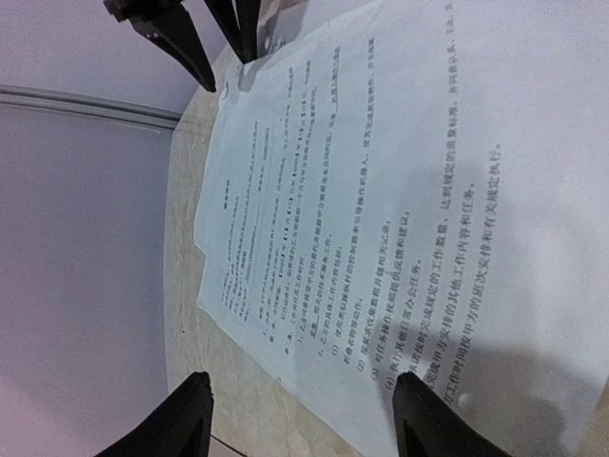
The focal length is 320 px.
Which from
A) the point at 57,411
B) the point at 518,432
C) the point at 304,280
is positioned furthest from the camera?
the point at 57,411

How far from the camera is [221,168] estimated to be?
28.6 cm

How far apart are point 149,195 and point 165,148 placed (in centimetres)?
10.0

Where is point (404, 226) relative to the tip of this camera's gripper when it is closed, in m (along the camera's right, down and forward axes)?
(0.038, -0.052, 0.024)

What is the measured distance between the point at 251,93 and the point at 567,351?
0.842ft

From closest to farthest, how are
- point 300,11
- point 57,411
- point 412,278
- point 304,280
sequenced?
point 412,278 → point 304,280 → point 300,11 → point 57,411

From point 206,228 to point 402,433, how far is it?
10.29 inches

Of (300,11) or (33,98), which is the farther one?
(33,98)

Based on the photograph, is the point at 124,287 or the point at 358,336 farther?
the point at 124,287

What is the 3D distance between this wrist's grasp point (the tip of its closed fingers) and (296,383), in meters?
0.080

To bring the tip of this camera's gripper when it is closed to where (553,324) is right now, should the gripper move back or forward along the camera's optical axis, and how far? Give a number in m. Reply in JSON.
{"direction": "back", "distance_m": 0.024}

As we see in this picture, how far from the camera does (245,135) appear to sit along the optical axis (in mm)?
245

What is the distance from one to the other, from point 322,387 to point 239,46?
234 millimetres

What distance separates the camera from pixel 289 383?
17.0 cm

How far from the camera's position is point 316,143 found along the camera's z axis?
0.169 metres

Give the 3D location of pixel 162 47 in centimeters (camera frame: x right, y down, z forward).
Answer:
(-10.1, -12.7, 19.5)

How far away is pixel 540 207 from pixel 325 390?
0.123 meters

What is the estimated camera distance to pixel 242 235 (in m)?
0.234

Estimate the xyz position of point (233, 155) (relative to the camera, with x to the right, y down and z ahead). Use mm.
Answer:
(-57, -57, 265)

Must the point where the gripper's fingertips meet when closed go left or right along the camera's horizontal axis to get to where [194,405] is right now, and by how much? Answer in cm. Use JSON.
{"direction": "left", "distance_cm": 3.0}

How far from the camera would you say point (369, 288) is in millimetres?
129

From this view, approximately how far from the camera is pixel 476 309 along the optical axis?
0.294ft

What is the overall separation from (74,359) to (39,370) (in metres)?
0.068

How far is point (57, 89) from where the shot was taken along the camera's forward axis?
43.6 cm

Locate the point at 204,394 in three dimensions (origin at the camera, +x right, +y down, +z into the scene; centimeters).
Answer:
(-3.0, 5.3, 8.7)

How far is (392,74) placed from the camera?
0.127 m

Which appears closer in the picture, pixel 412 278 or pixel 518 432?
pixel 518 432
